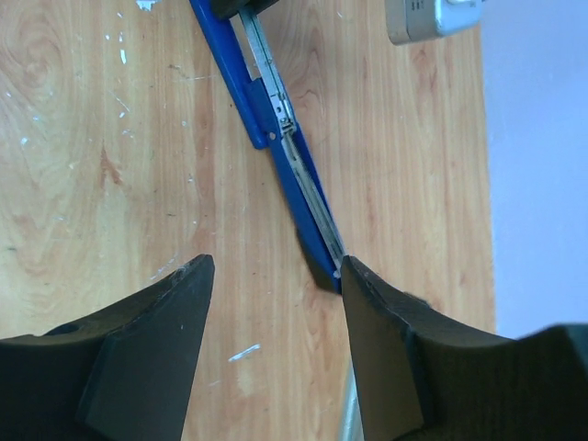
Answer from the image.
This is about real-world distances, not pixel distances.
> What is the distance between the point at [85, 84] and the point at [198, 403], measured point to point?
21.9 centimeters
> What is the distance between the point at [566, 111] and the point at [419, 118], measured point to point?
19.7 centimeters
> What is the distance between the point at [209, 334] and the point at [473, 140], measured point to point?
44.3 centimeters
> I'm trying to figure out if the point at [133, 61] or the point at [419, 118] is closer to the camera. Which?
the point at [133, 61]
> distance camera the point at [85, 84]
21.3 centimeters
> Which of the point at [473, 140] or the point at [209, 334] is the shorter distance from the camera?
the point at [209, 334]
